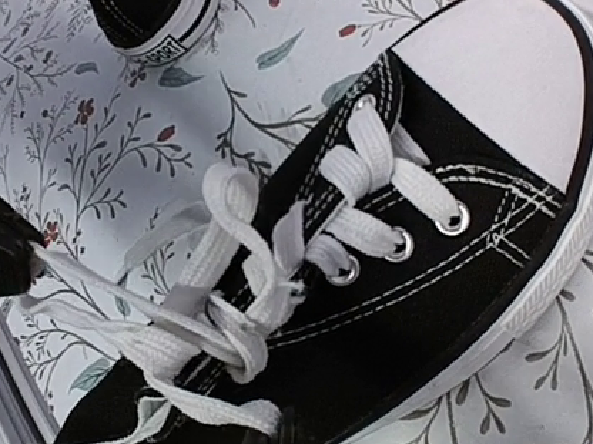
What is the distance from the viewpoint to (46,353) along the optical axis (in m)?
0.230

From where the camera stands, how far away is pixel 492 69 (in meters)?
0.120

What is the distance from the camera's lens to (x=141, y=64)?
0.258 m

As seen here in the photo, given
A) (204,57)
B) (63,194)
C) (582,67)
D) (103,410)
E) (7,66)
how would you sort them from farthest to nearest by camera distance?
(7,66), (63,194), (204,57), (103,410), (582,67)

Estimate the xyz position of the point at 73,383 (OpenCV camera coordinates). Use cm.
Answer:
(-10.9, 8.2, 21.5)

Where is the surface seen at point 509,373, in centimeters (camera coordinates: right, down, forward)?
(6.4, 4.6, 13.3)

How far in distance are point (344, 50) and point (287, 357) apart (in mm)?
126

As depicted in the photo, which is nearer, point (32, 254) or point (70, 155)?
point (32, 254)

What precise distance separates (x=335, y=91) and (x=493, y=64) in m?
0.080

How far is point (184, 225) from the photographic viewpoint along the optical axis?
208mm

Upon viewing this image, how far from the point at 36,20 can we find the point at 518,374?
1.438 feet

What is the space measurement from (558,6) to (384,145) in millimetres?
67

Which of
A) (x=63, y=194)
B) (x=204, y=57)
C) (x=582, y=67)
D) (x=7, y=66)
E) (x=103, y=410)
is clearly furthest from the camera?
(x=7, y=66)

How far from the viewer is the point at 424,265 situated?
125 millimetres

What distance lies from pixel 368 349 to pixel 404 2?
0.462 feet

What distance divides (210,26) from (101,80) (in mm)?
84

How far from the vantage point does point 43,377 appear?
0.226m

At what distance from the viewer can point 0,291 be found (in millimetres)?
115

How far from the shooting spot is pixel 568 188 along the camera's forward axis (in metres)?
0.112

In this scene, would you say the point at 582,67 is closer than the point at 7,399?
Yes

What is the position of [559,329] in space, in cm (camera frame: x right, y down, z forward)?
(7.9, 3.3, 12.9)

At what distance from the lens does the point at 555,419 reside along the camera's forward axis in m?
0.122

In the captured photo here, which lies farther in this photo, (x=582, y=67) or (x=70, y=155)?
(x=70, y=155)
